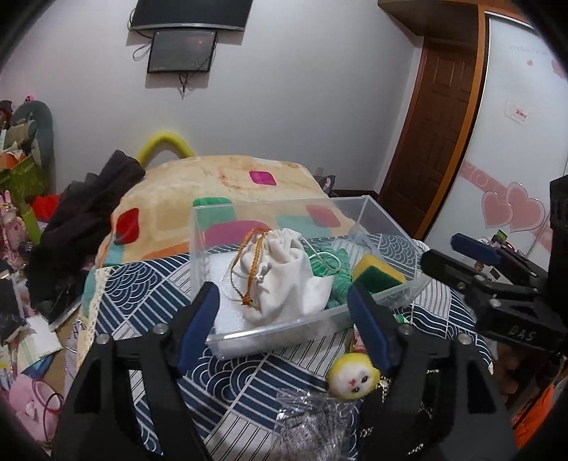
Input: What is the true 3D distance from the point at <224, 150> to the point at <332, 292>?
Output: ~1.43 metres
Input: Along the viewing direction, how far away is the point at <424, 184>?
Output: ~1.72 metres
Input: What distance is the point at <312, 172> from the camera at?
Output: ~1.86 metres
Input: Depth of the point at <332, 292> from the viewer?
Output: ~0.22 metres
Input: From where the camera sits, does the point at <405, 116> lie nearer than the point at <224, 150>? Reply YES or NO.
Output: NO
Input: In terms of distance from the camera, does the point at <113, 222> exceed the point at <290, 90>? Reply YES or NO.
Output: NO
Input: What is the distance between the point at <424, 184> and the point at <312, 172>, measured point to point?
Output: ~1.08 metres
